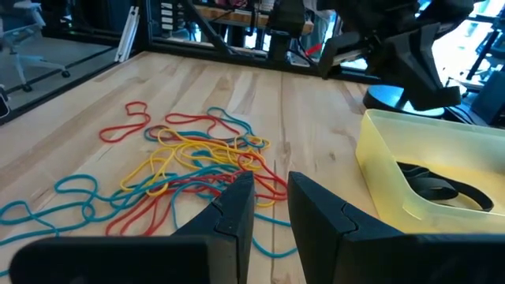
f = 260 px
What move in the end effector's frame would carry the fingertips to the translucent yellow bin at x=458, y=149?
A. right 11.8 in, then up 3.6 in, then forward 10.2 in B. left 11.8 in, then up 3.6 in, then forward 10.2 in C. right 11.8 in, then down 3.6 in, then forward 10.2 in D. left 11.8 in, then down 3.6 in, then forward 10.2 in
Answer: C
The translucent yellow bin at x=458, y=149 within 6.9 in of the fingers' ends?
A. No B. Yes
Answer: A
